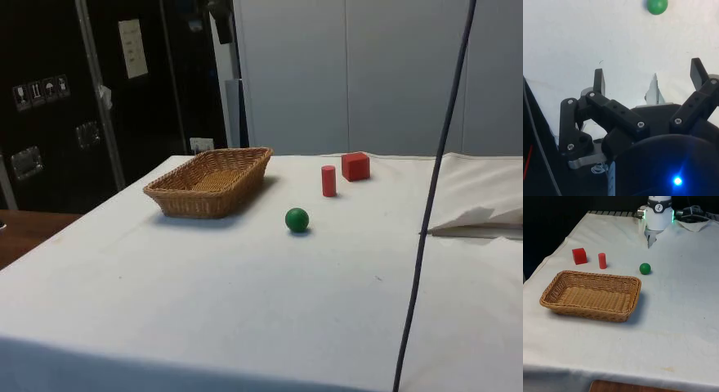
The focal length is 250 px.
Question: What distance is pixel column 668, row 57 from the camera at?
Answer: 652 mm

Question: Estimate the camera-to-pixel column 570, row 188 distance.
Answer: 1016 mm

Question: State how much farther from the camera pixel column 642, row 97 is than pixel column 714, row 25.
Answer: 180 mm

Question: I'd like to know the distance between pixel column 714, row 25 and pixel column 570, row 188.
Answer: 808 mm

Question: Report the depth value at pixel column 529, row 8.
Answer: 553 mm

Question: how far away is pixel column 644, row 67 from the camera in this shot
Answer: 677 mm

